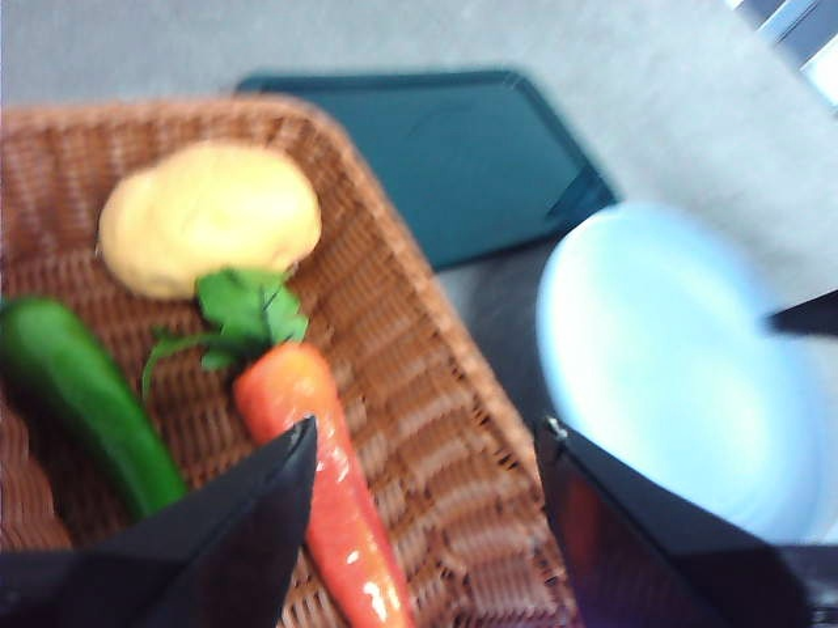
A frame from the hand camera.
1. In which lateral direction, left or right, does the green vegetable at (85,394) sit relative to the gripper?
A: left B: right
A
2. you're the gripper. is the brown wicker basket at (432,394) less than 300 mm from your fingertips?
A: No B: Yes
B
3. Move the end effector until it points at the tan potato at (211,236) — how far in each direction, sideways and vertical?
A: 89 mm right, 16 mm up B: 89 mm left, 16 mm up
B
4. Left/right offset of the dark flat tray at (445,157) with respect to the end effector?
12 mm right
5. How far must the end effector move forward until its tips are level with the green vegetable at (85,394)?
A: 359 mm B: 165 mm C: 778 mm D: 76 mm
D
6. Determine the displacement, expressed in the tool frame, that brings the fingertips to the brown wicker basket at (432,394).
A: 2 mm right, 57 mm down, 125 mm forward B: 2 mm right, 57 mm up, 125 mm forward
A
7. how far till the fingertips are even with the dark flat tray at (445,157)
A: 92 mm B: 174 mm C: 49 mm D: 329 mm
D
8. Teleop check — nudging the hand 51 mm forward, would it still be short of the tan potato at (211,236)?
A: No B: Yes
B
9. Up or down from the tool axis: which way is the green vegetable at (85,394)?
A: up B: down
B
